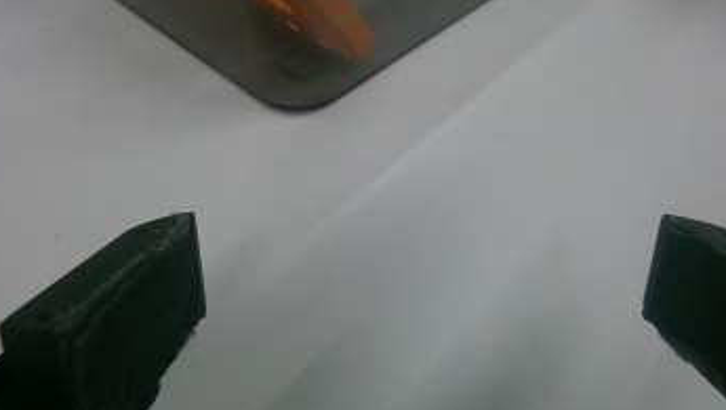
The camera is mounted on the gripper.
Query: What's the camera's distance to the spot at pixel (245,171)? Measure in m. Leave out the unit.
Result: 0.173
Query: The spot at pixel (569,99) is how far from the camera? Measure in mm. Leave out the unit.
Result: 199
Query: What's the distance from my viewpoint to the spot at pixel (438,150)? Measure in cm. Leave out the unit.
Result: 18.0
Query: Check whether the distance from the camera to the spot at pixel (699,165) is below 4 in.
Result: no
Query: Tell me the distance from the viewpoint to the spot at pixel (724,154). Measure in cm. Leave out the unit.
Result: 18.0
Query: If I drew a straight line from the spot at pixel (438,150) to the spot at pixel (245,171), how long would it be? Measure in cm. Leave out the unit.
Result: 7.5
